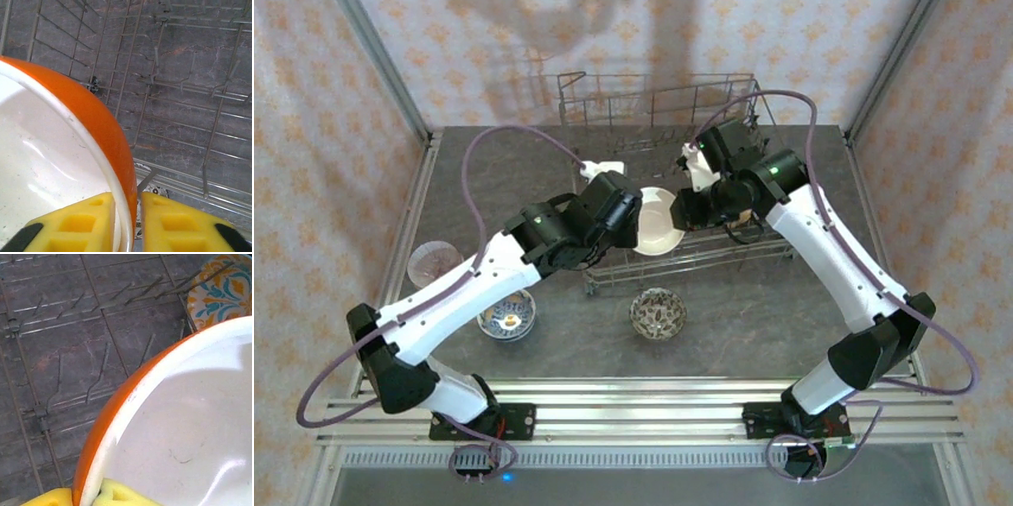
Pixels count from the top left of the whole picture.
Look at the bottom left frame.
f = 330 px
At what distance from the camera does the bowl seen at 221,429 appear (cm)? 14.7 centimetres
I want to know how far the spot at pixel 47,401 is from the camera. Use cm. 37.3 centimetres
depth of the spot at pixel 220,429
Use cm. 14.7 centimetres
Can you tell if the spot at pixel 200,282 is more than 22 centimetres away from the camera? Yes
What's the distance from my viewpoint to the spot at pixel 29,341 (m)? 0.392 metres
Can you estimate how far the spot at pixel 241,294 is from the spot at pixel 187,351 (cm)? 35.6 centimetres
